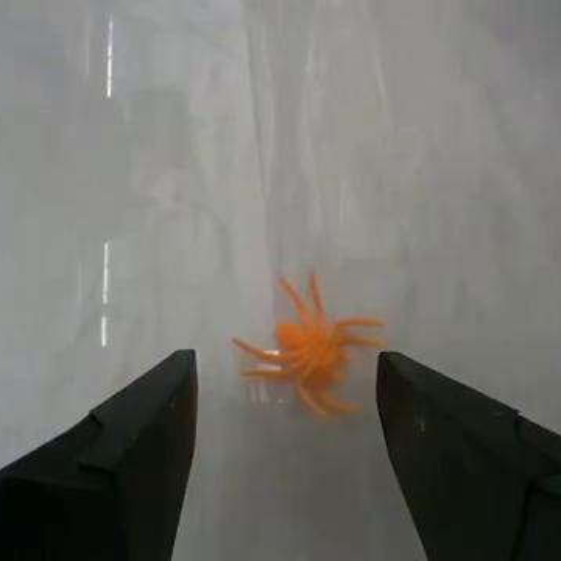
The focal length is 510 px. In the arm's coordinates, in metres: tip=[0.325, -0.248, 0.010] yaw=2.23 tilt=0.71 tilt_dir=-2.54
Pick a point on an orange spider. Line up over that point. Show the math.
Orange spider: pixel (304, 346)
Going straight down, the gripper lands at: (284, 381)
Gap right in the image ≈ 0.005 m
Gap up in the image ≈ 0.009 m
Image right, in the arm's axes = (cos(yaw), sin(yaw)) = (cos(2.23), sin(2.23)) = (-0.612, 0.790)
Image up, in the arm's axes = (-sin(yaw), cos(yaw)) = (-0.790, -0.612)
Move = gap right × image right + gap up × image up = 0.005 × (-0.612, 0.790) + 0.009 × (-0.790, -0.612) = (-0.010, -0.002) m
Goal = tip + move = (0.325, -0.248) + (-0.010, -0.002) = (0.315, -0.250) m
Length of the move = √((-0.010)² + (-0.002)²) = 0.010 m
Lined up already (within 0.02 m)? 0.010 < 0.02, so yes
